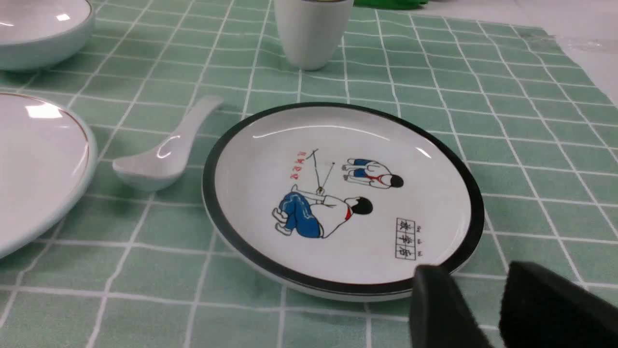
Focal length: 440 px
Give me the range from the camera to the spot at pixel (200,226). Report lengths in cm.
28.1 centimeters.
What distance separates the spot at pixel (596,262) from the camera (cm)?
Its depth is about 29.7 centimeters.
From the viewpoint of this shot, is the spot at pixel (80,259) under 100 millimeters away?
Nope
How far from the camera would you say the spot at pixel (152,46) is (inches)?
About 17.6 inches.
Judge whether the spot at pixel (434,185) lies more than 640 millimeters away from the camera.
Nope
